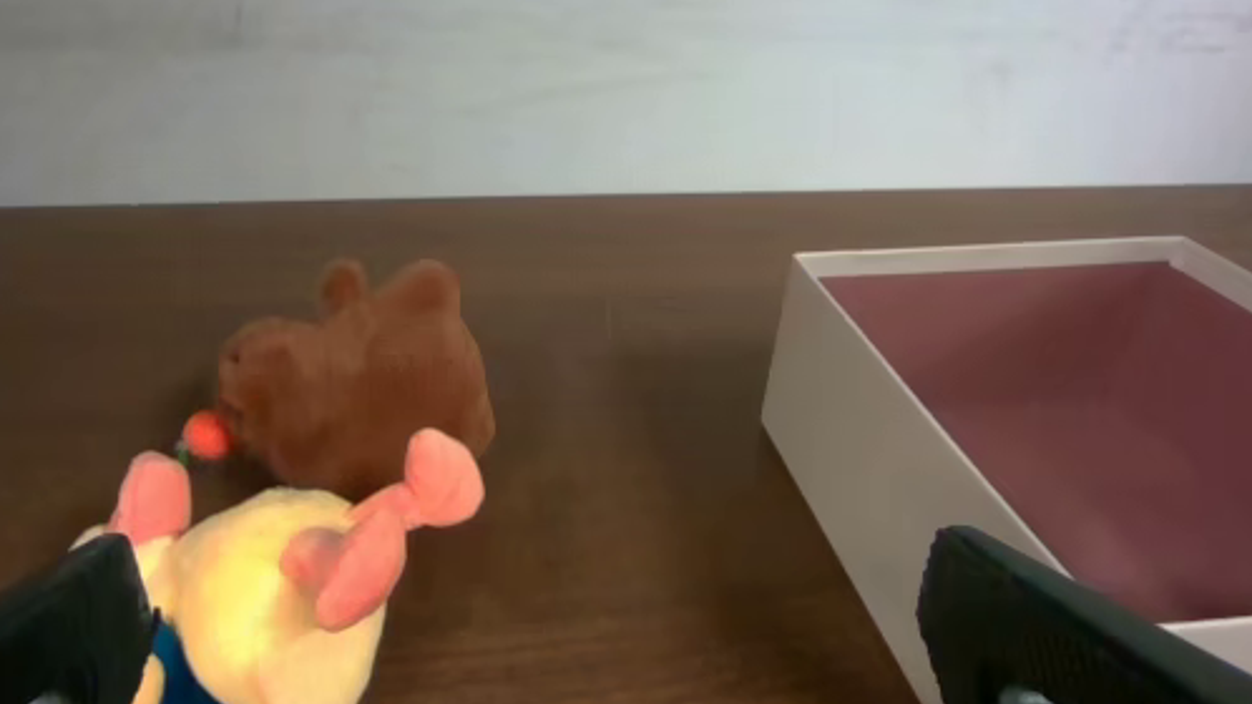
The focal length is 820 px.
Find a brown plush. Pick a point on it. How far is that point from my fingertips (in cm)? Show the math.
Where the fingertips would meet: pixel (535, 574), depth ≈ 9.5 cm
Brown plush: pixel (343, 383), depth ≈ 32.3 cm
Forward = object depth - fingertip depth = 32.3 - 9.5 = 22.8 cm
Right of the fingertips ≈ -7.8 cm
Down from the fingertips ≈ 0.5 cm
Distance = sqrt(forward^2 + right^2 + down^2) = sqrt(22.8^2 + (-7.8)^2 + 0.5^2) = 24.1 cm
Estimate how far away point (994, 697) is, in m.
0.083
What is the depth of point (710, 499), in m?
0.351
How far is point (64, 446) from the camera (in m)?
0.371
